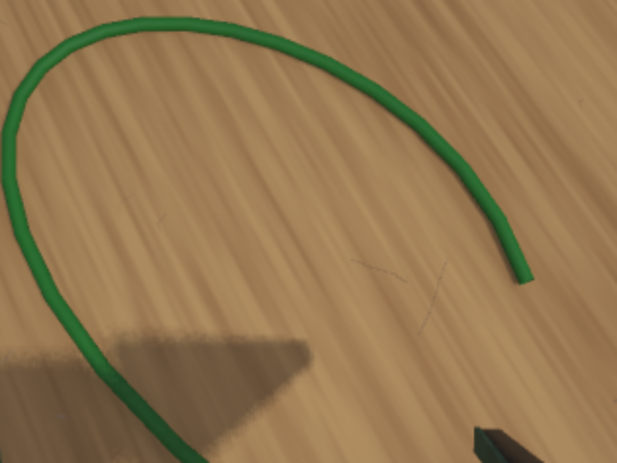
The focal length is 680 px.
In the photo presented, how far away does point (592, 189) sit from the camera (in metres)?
0.23

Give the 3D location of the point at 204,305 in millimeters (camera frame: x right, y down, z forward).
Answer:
(-31, 22, 202)

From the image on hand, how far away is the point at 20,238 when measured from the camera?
0.20 metres

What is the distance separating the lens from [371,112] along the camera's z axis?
0.754 ft

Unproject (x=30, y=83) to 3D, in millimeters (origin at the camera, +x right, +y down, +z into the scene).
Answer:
(-91, -48, 216)

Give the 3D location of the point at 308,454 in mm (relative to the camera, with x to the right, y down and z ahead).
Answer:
(0, 62, 191)

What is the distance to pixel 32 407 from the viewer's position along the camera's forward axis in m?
0.19

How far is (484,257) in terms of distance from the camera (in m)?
0.22

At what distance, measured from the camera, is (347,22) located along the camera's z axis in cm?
24.1

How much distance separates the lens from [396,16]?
0.799ft

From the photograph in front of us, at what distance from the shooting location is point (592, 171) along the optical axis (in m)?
0.23

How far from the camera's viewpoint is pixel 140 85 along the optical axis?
0.23m
